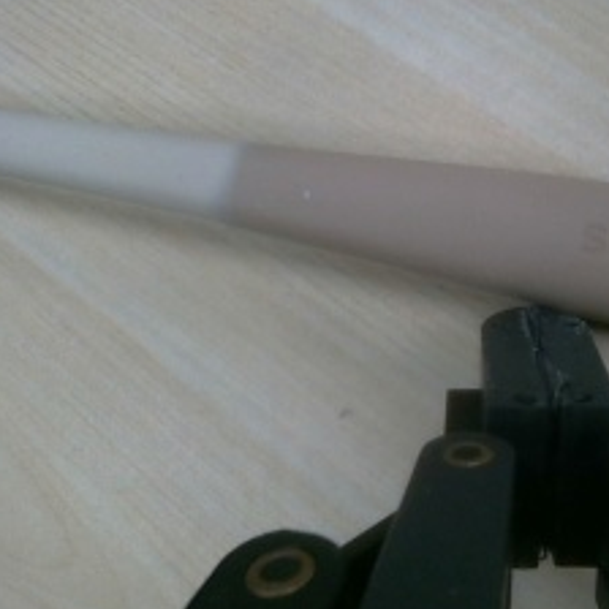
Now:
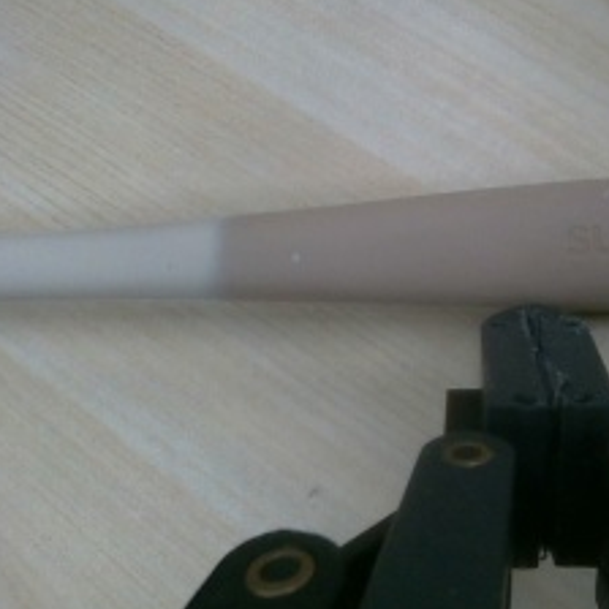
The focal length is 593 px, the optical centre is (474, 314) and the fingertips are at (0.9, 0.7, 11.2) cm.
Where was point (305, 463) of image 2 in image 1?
[337, 384]
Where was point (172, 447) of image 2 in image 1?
[202, 363]
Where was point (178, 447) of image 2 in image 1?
[208, 363]
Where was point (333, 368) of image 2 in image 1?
[368, 290]
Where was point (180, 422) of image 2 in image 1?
[211, 338]
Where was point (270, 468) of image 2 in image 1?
[301, 388]
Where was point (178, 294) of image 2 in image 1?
[186, 209]
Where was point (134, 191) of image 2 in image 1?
[167, 101]
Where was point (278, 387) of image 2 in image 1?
[312, 307]
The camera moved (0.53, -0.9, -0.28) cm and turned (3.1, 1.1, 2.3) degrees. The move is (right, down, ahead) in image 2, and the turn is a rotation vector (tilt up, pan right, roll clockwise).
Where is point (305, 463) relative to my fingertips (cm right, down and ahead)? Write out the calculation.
Match in image 1: (337, 384)
Lens distortion: small
Corrected for the turn = (337, 384) rotated by (-3.1, -1.1, -2.3) degrees = (327, 423)
Disparity in y = 423 - 463 = -40 px
Pixels from centre = 423 - 314 = 109 px
Depth = (focal length × move down - pixels from centre × move ahead) / disparity = (593 × (-0.9) - 109 × (-0.28)) / (-40) = (-533.7 - (-30.52)) / (-40) = -503.18 / (-40) = 12.6 cm
Right of the camera = (x - centre x) × depth / focal length = (305 - 474) × 12.6 / 593 = -3.6 cm
Down from the camera = (y - centre y) × depth / focal length = (463 - 314) × 12.6 / 593 = 3.2 cm
From the fingertips = (right, down, depth) - fingertips = (-3.6, 3.2, 12.6) - (0.9, 0.7, 11.2) = (-4.5, 2.5, 1.4) cm
Would the fingertips close on that exact spot? no
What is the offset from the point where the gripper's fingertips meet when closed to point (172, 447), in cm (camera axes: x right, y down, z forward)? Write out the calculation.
Match in image 1: (202, 363)
Lens distortion: small
Corrected for the turn = (202, 363) rotated by (-3.1, -1.1, -2.3) degrees = (189, 407)
Disparity in y = 407 - 447 = -40 px
Pixels from centre = 407 - 314 = 93 px
Depth = (focal length × move down - pixels from centre × move ahead) / disparity = (593 × (-0.9) - 93 × (-0.28)) / (-40) = (-533.7 - (-26.04)) / (-40) = -507.66 / (-40) = 12.7 cm
Right of the camera = (x - centre x) × depth / focal length = (172 - 474) × 12.7 / 593 = -6.5 cm
Down from the camera = (y - centre y) × depth / focal length = (447 - 314) × 12.7 / 593 = 2.8 cm
From the fingertips = (right, down, depth) - fingertips = (-6.5, 2.8, 12.7) - (0.9, 0.7, 11.2) = (-7.4, 2.1, 1.5) cm
Would the fingertips close on that exact spot? no
